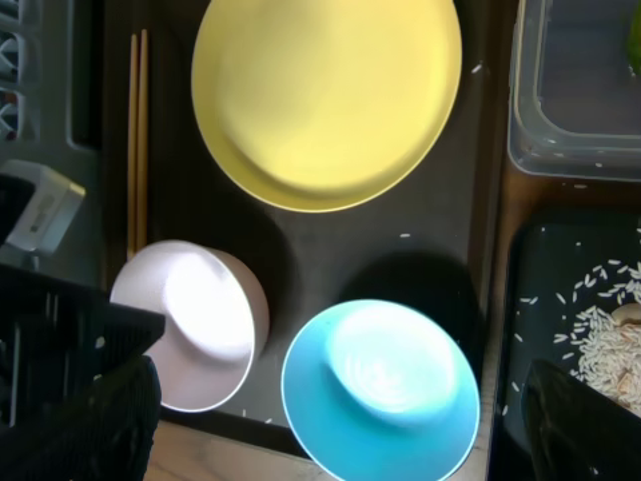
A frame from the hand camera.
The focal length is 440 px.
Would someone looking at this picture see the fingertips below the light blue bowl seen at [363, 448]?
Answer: No.
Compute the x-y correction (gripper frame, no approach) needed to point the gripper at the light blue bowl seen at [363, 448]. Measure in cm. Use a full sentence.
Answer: The sideways and vertical offset from the gripper's axis to the light blue bowl seen at [363, 448] is 1.8 cm right and 17.5 cm down.
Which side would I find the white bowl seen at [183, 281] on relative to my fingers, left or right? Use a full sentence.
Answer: To reach the white bowl seen at [183, 281], the hand has to go left.
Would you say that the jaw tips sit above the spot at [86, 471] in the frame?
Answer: Yes.
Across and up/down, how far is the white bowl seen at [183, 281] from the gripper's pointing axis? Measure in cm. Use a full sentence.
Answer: The alignment correction needed for the white bowl seen at [183, 281] in the end effector's frame is 11.9 cm left and 9.8 cm down.
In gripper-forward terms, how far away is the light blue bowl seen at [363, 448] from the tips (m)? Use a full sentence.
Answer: Projected onto the approach axis, the distance from the fingertips to the light blue bowl seen at [363, 448] comes to 0.132 m.
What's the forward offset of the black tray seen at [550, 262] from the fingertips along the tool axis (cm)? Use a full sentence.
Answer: Along the gripper's pointing direction, the black tray seen at [550, 262] lies ahead of the fingertips by 16.3 cm.
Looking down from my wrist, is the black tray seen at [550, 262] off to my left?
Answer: no
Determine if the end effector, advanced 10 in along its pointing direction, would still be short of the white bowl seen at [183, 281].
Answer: no
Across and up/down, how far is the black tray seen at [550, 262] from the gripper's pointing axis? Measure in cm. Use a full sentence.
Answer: To center the black tray seen at [550, 262] on the tool axis, the gripper moves 13.1 cm right and 5.2 cm down.
